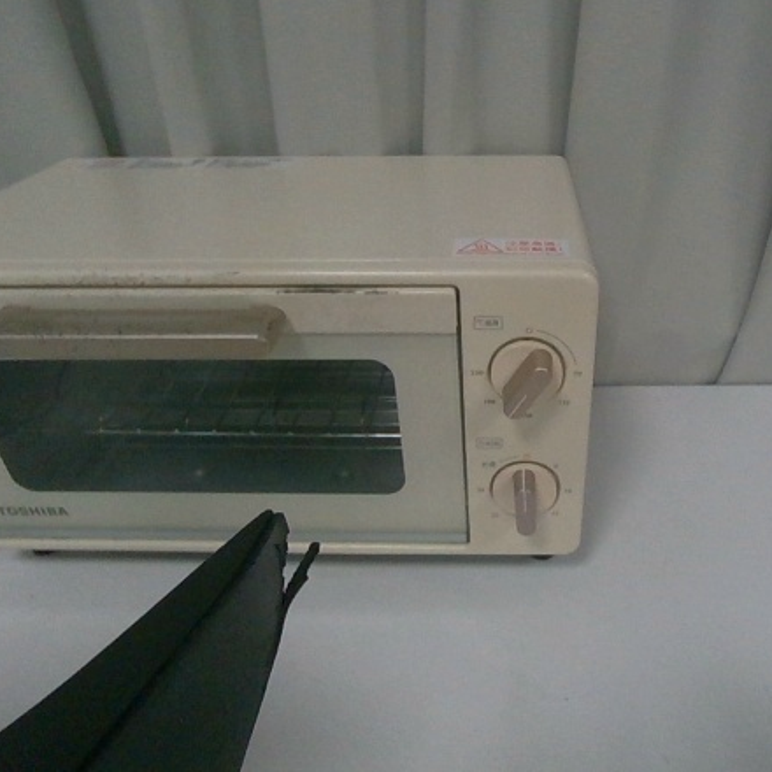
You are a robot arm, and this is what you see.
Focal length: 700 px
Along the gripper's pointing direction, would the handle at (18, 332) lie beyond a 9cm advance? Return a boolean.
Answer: true
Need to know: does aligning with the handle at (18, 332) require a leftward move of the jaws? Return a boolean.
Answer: true
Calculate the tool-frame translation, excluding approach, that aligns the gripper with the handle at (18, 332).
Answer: left: 21.4cm; down: 7.3cm
